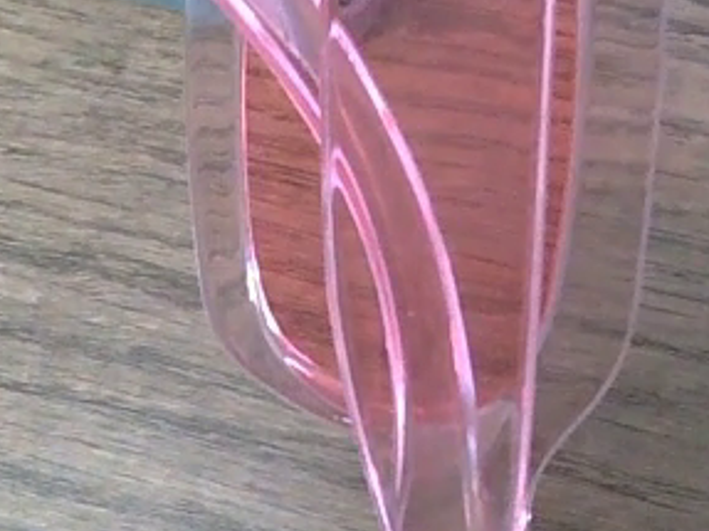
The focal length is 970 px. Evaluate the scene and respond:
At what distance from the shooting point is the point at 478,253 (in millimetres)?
149

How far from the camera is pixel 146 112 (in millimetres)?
175

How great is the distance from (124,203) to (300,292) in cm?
3.5

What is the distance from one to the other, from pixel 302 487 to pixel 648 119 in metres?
0.084

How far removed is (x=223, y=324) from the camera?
0.546 feet

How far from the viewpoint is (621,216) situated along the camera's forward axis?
16.0 centimetres

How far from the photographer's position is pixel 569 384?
15.7 cm

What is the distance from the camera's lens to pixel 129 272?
0.170m

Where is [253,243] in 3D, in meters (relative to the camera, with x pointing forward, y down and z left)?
(0.168, -0.003, 0.017)

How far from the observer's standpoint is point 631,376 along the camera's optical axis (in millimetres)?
159

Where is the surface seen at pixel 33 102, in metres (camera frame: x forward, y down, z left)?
(0.177, -0.028, 0.057)

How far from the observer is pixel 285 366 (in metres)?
0.164

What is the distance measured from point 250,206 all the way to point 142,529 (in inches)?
2.30

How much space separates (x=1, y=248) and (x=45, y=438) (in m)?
0.034

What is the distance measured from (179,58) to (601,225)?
79 mm

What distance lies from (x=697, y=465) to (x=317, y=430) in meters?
0.064

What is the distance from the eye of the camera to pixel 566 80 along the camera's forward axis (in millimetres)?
145

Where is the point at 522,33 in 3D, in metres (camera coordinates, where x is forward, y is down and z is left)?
(0.145, -0.034, -0.025)
